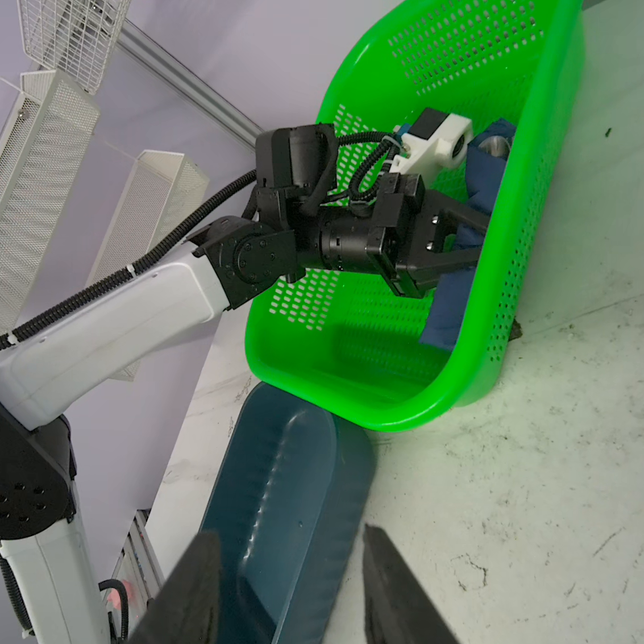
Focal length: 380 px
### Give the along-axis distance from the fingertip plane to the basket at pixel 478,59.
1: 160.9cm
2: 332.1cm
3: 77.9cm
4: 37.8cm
4

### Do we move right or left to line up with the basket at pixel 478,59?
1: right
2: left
1

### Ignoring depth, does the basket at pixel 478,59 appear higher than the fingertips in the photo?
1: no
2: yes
2

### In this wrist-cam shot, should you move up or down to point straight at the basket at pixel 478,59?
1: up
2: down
1

